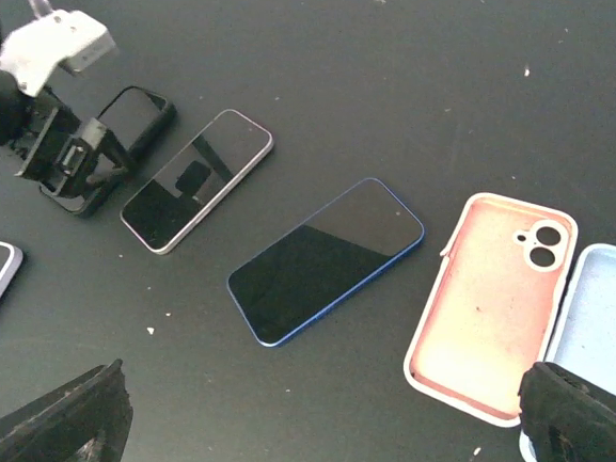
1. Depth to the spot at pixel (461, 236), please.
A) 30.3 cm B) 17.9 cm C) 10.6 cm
A)
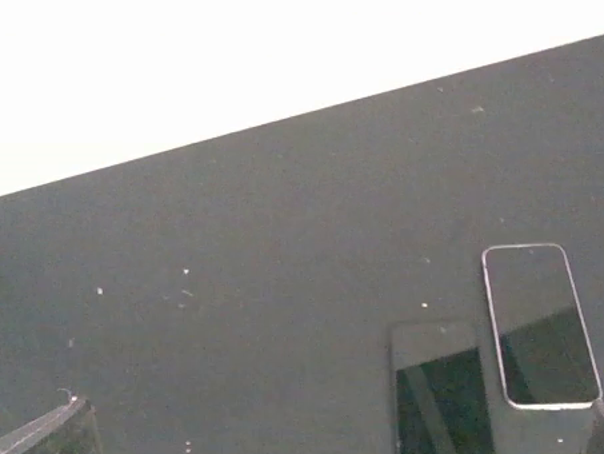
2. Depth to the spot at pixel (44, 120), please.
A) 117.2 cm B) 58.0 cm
B)
